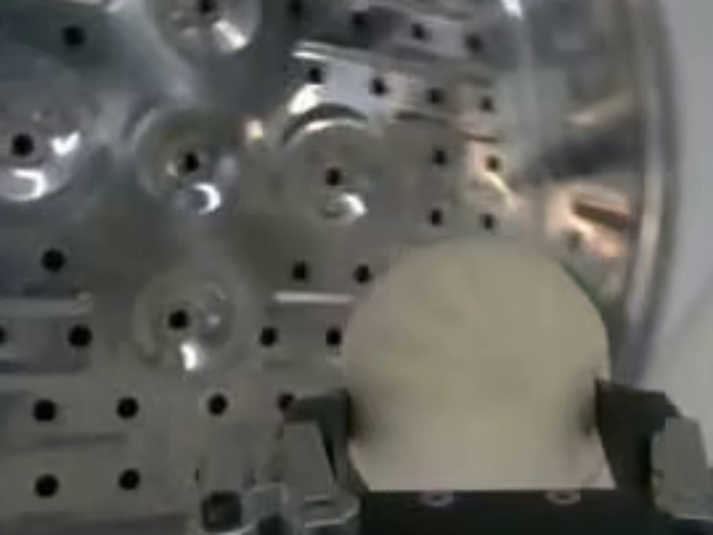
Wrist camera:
**What depth does the camera see the perforated tray at 59,157 at?**
10.8 inches.

**The spot at 701,364 is how far from the camera?**
22.1 inches.

**Camera distance of the spot at 621,115?**
11.7 inches.

**From this vantage point, how far off is the spot at 417,369?**
8.7 inches.

**What's the depth to the spot at 279,231?**
12.0 inches.

**Checking: how far is the spot at 422,19 from my camera right now?**
12.8 inches.

**What is the depth value of the spot at 534,472?**
8.5 inches.

**What's the distance to the spot at 54,486 from the camera position?**
11.3 inches.

